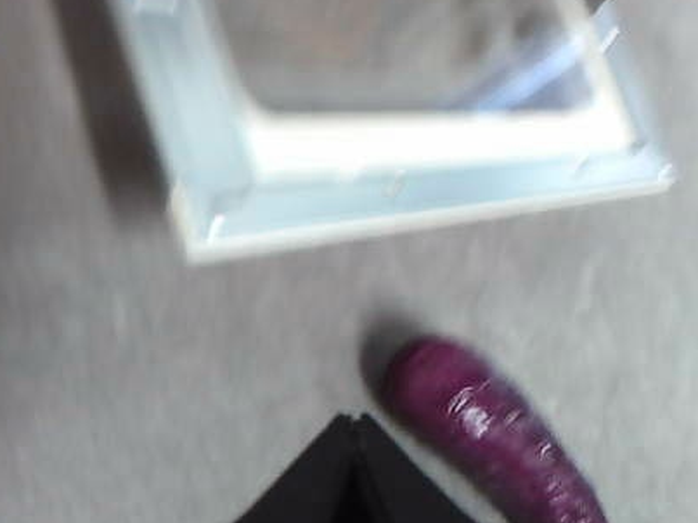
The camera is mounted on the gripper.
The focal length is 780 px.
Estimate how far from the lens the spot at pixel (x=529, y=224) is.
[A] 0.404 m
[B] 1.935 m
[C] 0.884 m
[A] 0.404 m
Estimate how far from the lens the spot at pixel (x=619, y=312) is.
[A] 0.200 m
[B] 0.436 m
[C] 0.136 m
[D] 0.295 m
[B] 0.436 m
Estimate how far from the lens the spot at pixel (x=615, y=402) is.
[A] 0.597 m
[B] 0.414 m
[B] 0.414 m
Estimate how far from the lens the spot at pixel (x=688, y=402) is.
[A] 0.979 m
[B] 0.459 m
[B] 0.459 m
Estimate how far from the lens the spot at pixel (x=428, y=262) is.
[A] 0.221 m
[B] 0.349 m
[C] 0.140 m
[B] 0.349 m
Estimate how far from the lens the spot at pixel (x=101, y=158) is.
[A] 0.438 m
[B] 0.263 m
[B] 0.263 m
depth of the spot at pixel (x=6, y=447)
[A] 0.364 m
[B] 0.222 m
[B] 0.222 m
